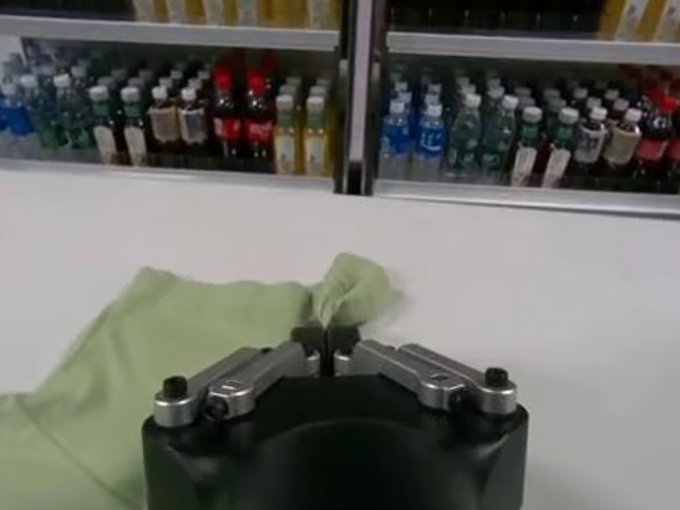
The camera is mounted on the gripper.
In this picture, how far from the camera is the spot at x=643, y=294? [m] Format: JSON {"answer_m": 0.248}
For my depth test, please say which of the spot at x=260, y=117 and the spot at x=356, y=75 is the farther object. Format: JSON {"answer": "spot at x=260, y=117"}
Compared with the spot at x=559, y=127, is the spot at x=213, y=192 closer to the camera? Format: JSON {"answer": true}
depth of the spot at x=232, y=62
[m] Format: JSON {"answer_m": 1.186}
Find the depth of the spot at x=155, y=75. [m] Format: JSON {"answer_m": 1.217}
